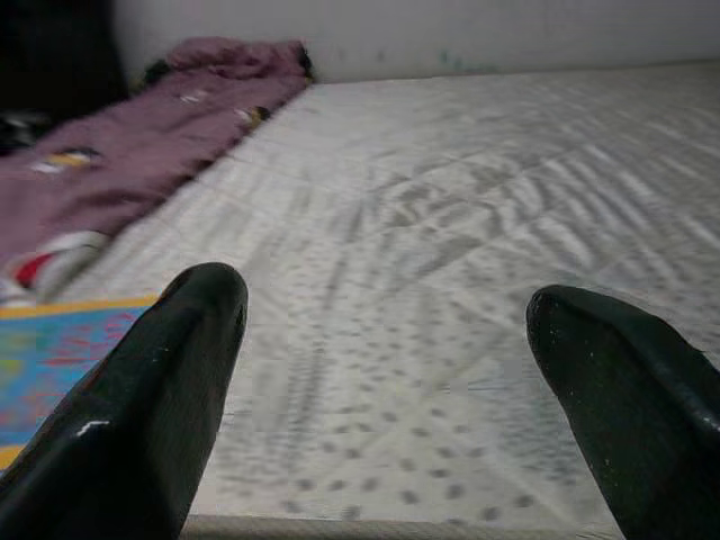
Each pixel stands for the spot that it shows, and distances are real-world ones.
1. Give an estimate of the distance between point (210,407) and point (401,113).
941 millimeters
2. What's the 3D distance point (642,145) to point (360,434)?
644 millimeters
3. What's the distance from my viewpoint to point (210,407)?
81 millimeters
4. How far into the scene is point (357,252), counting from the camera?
447 millimeters
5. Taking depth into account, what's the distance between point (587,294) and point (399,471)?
181 millimeters
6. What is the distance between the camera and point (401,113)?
948 millimeters
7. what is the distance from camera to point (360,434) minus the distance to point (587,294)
170 millimeters
